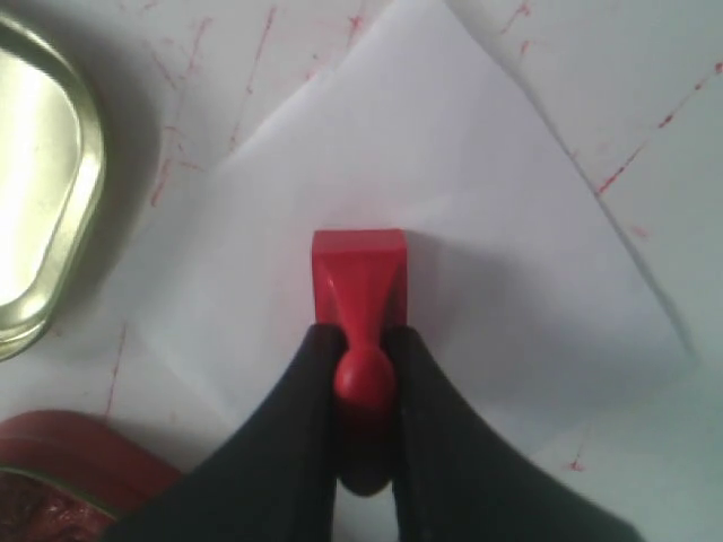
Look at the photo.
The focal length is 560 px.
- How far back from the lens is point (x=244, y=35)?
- 10.6 cm
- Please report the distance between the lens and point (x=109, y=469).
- 13.0 cm
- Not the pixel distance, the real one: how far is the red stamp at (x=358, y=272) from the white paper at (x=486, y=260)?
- 3.1 cm
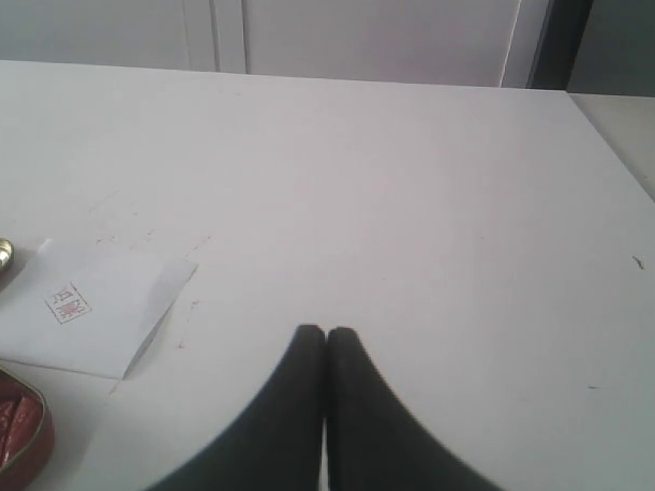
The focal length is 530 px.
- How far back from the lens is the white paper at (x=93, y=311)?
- 35.6 cm
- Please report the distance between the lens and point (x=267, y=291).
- 37.0 cm
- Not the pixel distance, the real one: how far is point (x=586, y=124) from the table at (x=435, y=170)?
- 20.4 cm
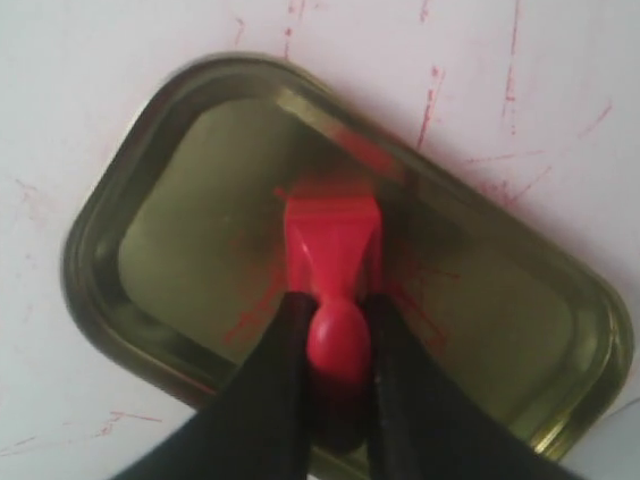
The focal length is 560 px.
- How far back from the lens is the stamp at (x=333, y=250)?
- 10.3 cm
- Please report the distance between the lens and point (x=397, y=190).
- 12.6 cm
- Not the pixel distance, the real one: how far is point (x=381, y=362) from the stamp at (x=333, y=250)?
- 2.2 cm
